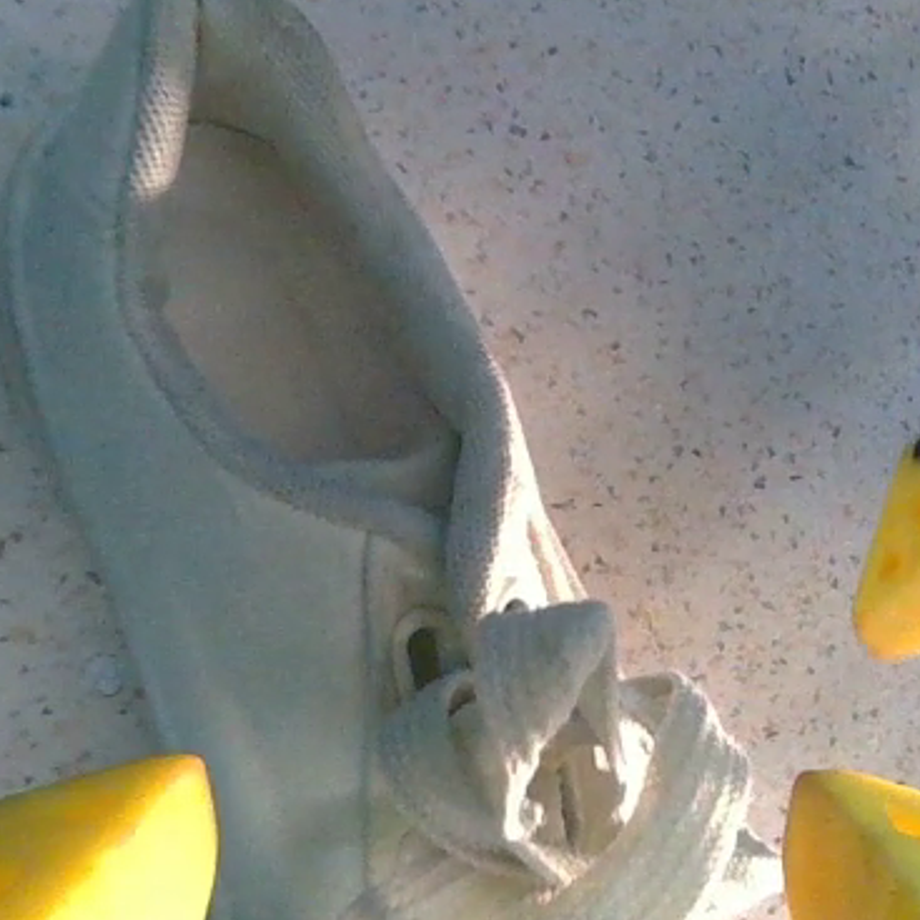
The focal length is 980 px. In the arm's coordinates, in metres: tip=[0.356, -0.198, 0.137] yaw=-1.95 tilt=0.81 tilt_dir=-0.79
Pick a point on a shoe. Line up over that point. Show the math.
Shoe: at (490, 851)
Where the gripper would land: (357, 782)
Gap right in the picture ≈ 0.015 m
Gap up in the picture ≈ -0.008 m
Picture right, in the arm's axes = (cos(yaw), sin(yaw)) = (cos(-1.95), sin(-1.95)) = (-0.370, -0.929)
Picture up, in the arm's axes = (-sin(yaw), cos(yaw)) = (0.929, -0.370)
Move = gap right · picture right + gap up · picture up = 0.015 · (-0.370, -0.929) + (-0.008) · (0.929, -0.370) = (-0.013, -0.011) m
New position = tip + move = (0.356, -0.198) + (-0.013, -0.011) = (0.343, -0.209) m
Distance to move = √((-0.013)² + (-0.011)²) = 0.017 m
Lined up before moving (within 0.02 m)? 0.017 < 0.02, so yes
